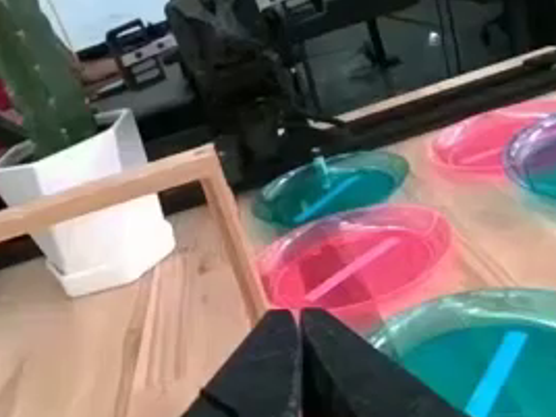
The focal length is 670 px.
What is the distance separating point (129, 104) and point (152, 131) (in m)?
0.08

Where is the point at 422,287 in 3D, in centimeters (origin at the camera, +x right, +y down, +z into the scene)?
(9.8, 5.4, 46.7)

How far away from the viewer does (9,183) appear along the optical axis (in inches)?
23.03

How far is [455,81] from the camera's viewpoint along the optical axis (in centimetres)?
89.0

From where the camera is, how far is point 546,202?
0.53 metres

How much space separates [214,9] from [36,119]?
0.18m

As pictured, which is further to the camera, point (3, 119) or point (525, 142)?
point (3, 119)

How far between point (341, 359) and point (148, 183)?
0.730 feet

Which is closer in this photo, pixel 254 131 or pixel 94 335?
pixel 94 335

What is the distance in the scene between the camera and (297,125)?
76.4cm

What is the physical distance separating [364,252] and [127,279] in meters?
0.23

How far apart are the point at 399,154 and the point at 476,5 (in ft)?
9.96

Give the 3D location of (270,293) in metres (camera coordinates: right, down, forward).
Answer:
(-0.006, 0.065, 0.515)

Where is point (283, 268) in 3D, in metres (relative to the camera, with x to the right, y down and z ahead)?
(0.003, 0.049, 0.549)

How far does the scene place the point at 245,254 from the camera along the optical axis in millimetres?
310

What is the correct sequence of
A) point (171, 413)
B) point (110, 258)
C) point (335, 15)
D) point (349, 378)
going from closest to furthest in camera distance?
point (349, 378)
point (171, 413)
point (110, 258)
point (335, 15)

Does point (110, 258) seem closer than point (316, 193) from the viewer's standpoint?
Yes

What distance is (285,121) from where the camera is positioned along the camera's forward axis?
75.8 centimetres

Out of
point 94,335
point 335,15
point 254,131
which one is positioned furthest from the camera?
point 335,15

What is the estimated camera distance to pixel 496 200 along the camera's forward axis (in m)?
0.55

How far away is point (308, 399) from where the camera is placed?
0.09 metres

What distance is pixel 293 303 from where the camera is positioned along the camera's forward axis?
493 millimetres

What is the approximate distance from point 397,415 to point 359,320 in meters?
0.39
